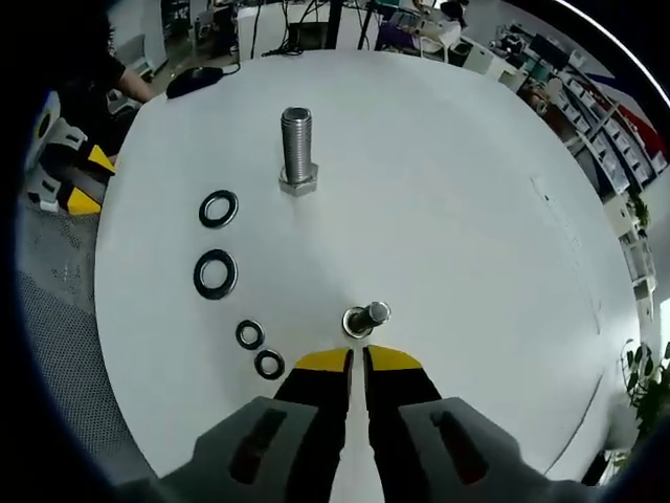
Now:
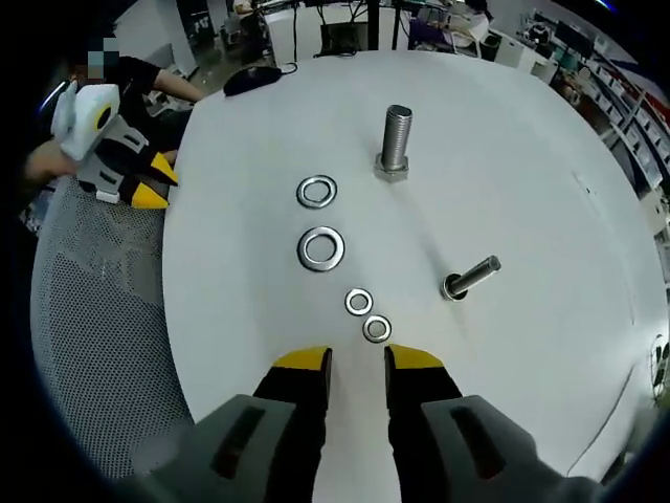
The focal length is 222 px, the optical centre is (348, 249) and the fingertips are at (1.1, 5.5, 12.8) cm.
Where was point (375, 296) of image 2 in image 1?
[266, 327]
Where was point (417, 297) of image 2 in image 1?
[316, 325]
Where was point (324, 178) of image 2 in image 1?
[227, 194]
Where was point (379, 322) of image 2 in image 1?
[270, 357]
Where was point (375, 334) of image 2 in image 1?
[267, 369]
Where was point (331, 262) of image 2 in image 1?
[223, 289]
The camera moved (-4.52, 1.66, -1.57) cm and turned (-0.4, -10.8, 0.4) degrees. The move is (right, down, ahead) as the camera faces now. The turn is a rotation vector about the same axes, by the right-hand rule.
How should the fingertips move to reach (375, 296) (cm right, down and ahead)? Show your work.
Match in image 1: (266, 327)
Lens distortion: too large to triangulate
Depth ≈ 15.0 cm
Right of the camera = (x − centre x) × depth / focal length = (375 − 348) × 15.0 / 222 = 1.8 cm
Down from the camera = (y − centre y) × depth / focal length = (296 − 249) × 15.0 / 222 = 3.2 cm
Offset = (right, down, depth) − fingertips = (1.8, 3.2, 15.0) − (1.1, 5.5, 12.8) = (0.7, -2.3, 2.2) cm
Would closing now pinch that exact spot? no
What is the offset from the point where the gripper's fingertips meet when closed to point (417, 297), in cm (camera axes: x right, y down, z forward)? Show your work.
Match in image 1: (316, 325)
Lens distortion: too large to triangulate
Depth ≈ 14.8 cm
Right of the camera ≈ 4.8 cm
Down from the camera ≈ 3.3 cm
Offset = (right, down, depth) − fingertips = (4.8, 3.3, 14.8) − (1.1, 5.5, 12.8) = (3.7, -2.2, 2.0) cm
Would closing now pinch that exact spot? no
